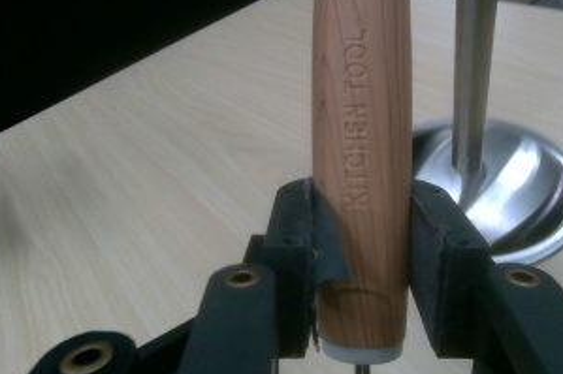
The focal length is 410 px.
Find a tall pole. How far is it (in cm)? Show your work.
Position in the image: (475, 55)
Opposite edges: (454, 82), (488, 83)
Size in the image = √((488 − 454)² + (83 − 82)²) = 34 px
True size ≈ 1.7 cm
Depth = focal length × true size / size in the image = 410 × 1.7 / 34 = 20.5 cm
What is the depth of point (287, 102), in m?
0.38
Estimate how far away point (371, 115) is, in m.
0.09
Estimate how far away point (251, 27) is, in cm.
52.1
